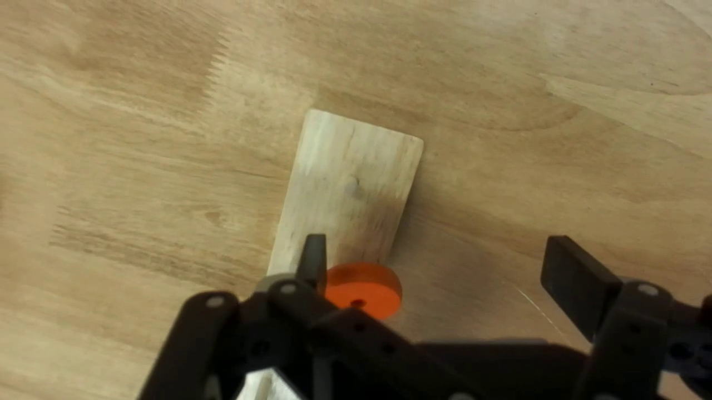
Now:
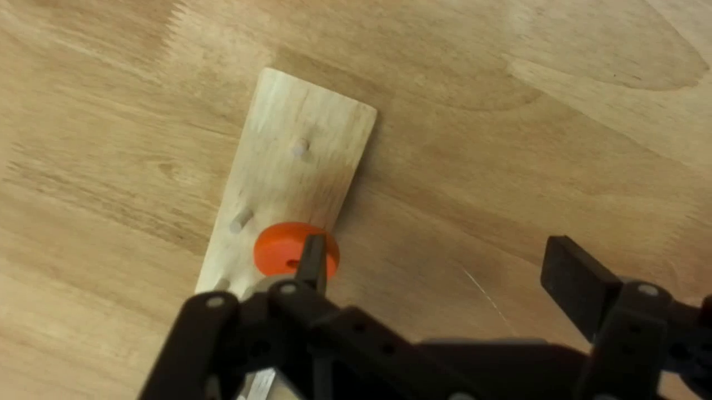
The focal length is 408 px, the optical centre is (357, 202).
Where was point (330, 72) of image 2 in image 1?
[372, 107]
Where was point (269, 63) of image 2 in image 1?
[311, 104]
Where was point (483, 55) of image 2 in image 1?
[521, 76]
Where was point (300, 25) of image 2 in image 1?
[339, 64]
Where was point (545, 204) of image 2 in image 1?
[593, 216]
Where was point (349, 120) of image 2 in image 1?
[396, 153]
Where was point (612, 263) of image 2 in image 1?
[663, 268]
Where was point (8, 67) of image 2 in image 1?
[51, 132]
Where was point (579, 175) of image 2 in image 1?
[625, 184]
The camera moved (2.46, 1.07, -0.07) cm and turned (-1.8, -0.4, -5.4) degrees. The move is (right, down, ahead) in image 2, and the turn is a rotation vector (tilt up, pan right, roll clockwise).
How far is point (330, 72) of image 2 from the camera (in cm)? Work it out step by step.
Match in image 1: (372, 107)
Lens distortion: small
Corrected for the turn = (372, 107) rotated by (1.8, 0.4, 5.4) degrees = (385, 95)
Parallax in x = 385 − 330 = 55 px
Pixels from centre = 385 − 357 = 28 px
Depth = (focal length × move right − pixels from centre × move ahead) / parallax = (408 × 2.46 − 28 × (-0.07)) / 55 = (1003.68 − (-1.96)) / 55 = 1005.64 / 55 = 18.3 cm
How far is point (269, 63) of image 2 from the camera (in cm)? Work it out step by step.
Match in image 1: (311, 104)
Lens distortion: small
Corrected for the turn = (311, 104) rotated by (1.8, 0.4, 5.4) degrees = (324, 87)
Parallax in x = 324 − 269 = 55 px
Pixels from centre = 324 − 357 = -33 px
Depth = (focal length × move right − pixels from centre × move ahead) / parallax = (408 × 2.46 − (-33) × (-0.07)) / 55 = (1003.68 − 2.31) / 55 = 1001.37 / 55 = 18.2 cm
